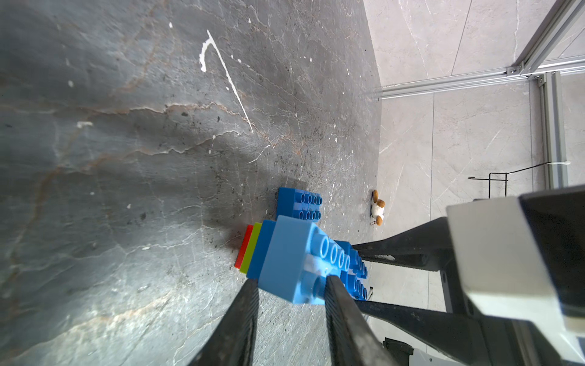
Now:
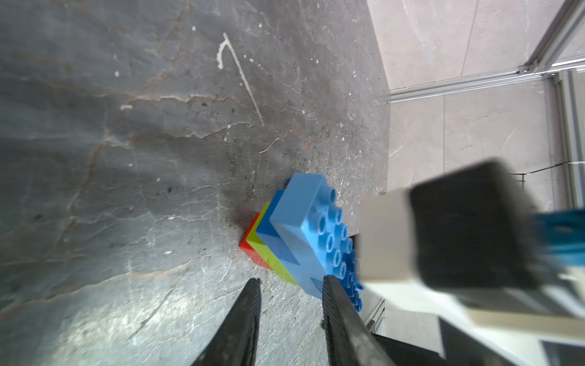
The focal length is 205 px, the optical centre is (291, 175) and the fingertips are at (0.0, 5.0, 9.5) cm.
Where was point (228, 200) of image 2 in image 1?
[214, 219]
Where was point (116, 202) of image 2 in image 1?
[75, 240]
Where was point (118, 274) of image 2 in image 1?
[80, 323]
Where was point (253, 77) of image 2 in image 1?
[241, 80]
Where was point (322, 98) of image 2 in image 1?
[316, 99]
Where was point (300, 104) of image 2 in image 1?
[293, 107]
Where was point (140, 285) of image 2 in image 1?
[108, 331]
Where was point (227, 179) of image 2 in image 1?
[212, 196]
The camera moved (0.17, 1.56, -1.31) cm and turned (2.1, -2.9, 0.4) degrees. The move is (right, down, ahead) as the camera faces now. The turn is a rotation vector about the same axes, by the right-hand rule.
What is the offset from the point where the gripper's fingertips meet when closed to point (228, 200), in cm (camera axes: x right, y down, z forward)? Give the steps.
Match in image 1: (214, 219)
Lens distortion: small
Without the rotation = (214, 219) rotated by (-2.1, 2.9, -0.4) degrees = (225, 227)
Disparity in y = 227 - 200 = 27 px
Pixels from centre = 227 - 175 = 52 px
Depth = (focal length × move down - pixels from centre × move ahead) / disparity = (205 × 1.56 - 52 × (-1.31)) / 27 = (319.8 - (-68.12)) / 27 = 387.92 / 27 = 14.4 cm
Right of the camera = (x - centre x) × depth / focal length = (228 - 291) × 14.4 / 205 = -4.4 cm
Down from the camera = (y - centre y) × depth / focal length = (200 - 175) × 14.4 / 205 = 1.8 cm
From the fingertips = (right, down, depth) - fingertips = (-4.4, 1.8, 14.4) - (0.0, 5.0, 9.5) = (-4.4, -3.2, 4.9) cm
Would the fingertips close on that exact spot? no
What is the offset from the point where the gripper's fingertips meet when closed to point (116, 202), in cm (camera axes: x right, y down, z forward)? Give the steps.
Match in image 1: (75, 240)
Lens distortion: small
Without the rotation = (75, 240) rotated by (-2.1, 2.9, -0.4) degrees = (94, 246)
Disparity in y = 246 - 202 = 44 px
Pixels from centre = 246 - 175 = 71 px
Depth = (focal length × move down - pixels from centre × move ahead) / disparity = (205 × 1.56 - 71 × (-1.31)) / 44 = (319.8 - (-93.01)) / 44 = 412.81 / 44 = 9.4 cm
Right of the camera = (x - centre x) × depth / focal length = (116 - 291) × 9.4 / 205 = -8.0 cm
Down from the camera = (y - centre y) × depth / focal length = (202 - 175) × 9.4 / 205 = 1.2 cm
From the fingertips = (right, down, depth) - fingertips = (-8.0, 1.2, 9.4) - (0.0, 5.0, 9.5) = (-8.0, -3.8, -0.1) cm
Would the fingertips close on that exact spot? no
